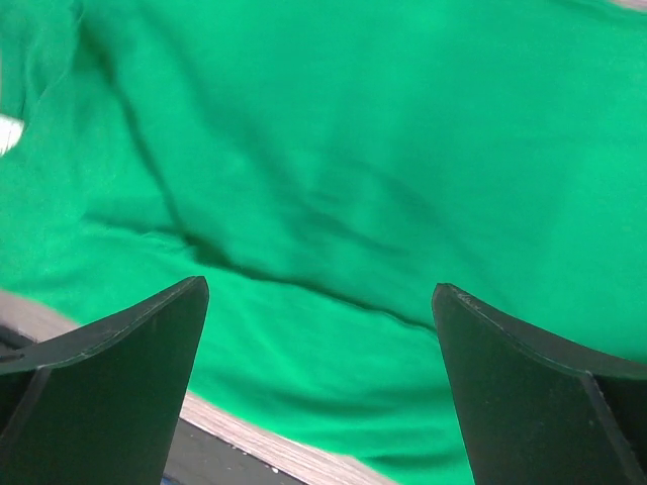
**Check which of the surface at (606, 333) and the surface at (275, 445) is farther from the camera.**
surface at (275, 445)

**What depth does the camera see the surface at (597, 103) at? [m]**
0.216

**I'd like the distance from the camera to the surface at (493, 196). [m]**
0.235

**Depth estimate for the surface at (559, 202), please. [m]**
0.227

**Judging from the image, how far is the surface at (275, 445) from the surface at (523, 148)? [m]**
0.267

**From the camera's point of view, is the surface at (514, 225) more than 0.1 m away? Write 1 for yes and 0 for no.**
1

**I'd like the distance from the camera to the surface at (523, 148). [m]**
0.227

